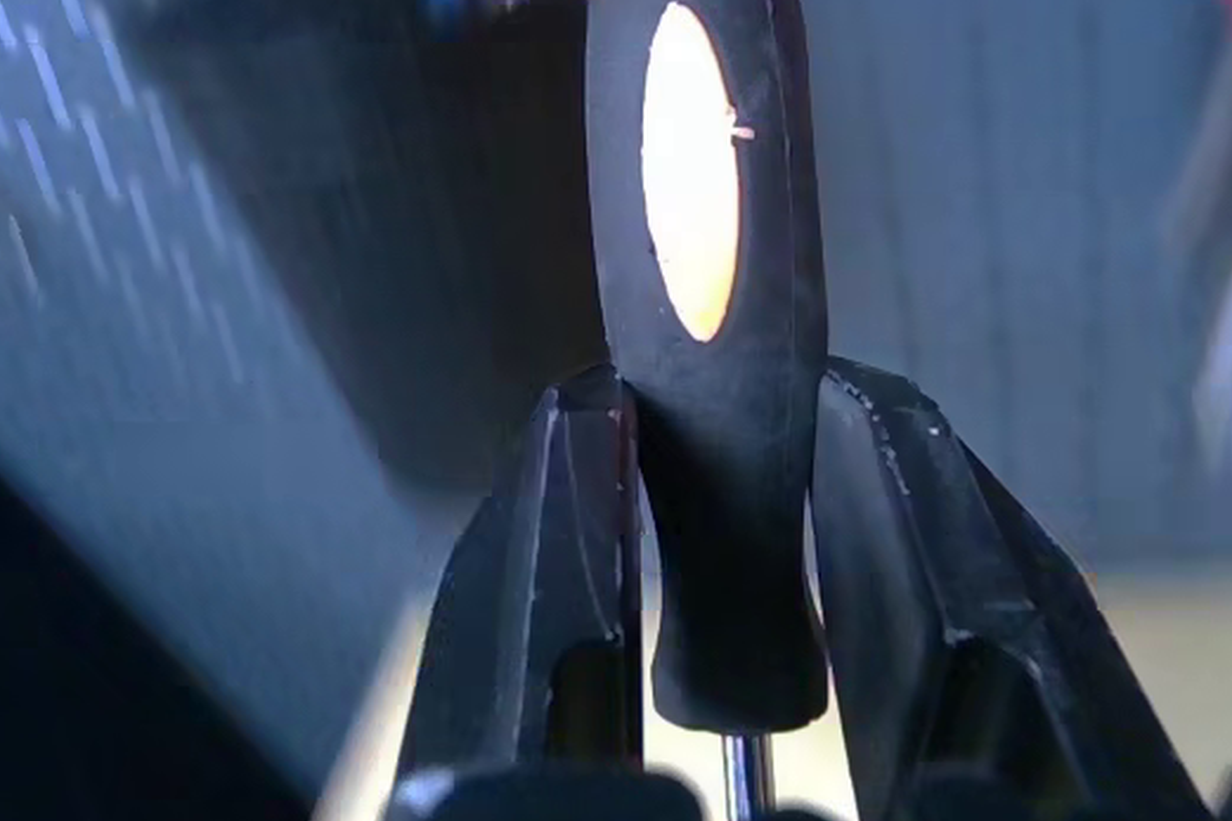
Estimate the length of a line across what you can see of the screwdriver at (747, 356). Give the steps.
True size ≈ 2.1 cm
Opposite edges: (618, 366), (825, 350)
Size in the image = √((825 − 618)² + (366 − 350)²) = 208 px
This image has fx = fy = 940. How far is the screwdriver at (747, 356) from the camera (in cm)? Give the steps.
Depth = focal length × true size / size in the image = 940 × 2.1 / 208 = 9.5 cm
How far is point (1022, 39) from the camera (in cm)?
20.6
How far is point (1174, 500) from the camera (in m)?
0.276
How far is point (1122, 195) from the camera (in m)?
0.223
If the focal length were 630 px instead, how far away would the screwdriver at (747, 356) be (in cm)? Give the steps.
Depth = focal length × true size / size in the image = 630 × 2.1 / 208 = 6.4 cm
